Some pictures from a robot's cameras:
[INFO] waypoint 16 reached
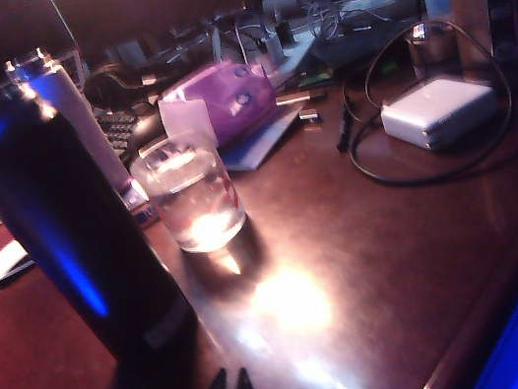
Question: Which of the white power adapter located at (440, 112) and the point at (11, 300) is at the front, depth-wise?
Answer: white power adapter located at (440, 112)

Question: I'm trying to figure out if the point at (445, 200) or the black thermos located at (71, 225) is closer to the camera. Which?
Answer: black thermos located at (71, 225)

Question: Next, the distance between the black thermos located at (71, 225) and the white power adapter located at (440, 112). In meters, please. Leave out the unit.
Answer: 0.321

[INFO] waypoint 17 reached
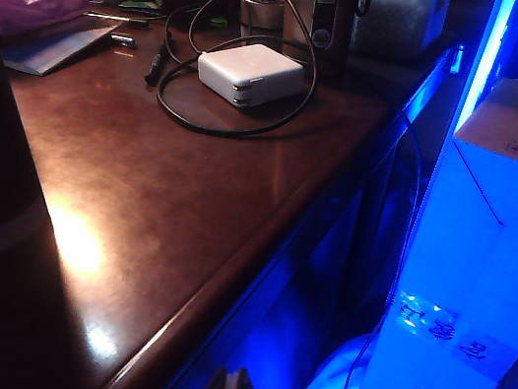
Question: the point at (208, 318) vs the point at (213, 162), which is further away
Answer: point at (213, 162)

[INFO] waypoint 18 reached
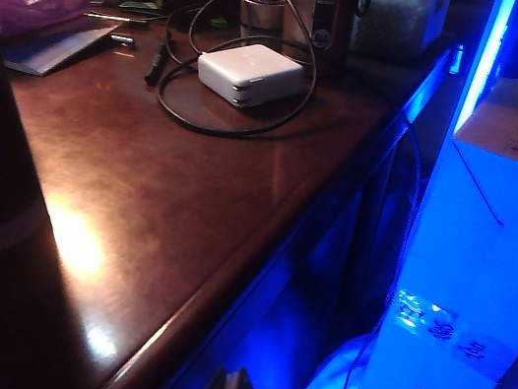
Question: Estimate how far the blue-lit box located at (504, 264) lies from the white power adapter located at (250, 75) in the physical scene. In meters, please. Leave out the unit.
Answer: 0.265

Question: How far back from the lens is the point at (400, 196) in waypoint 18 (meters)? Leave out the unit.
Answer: 1.026

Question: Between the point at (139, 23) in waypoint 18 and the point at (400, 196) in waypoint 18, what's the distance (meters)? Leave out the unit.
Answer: 0.689

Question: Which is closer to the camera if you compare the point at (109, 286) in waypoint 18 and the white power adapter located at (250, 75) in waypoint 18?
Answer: point at (109, 286) in waypoint 18

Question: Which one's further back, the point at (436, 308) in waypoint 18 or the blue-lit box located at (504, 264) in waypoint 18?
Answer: point at (436, 308) in waypoint 18

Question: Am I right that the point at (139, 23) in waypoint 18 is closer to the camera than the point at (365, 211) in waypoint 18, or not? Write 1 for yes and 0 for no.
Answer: 1

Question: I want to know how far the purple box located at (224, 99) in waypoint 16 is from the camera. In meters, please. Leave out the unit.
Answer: 0.578

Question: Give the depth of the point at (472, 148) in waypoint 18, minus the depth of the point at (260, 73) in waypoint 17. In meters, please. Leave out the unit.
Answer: -0.092

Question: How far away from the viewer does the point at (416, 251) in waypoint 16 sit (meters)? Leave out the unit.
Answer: 0.308

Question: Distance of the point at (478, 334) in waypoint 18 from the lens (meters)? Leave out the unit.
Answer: 0.384

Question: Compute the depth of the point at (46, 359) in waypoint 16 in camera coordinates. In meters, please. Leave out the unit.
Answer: 0.376

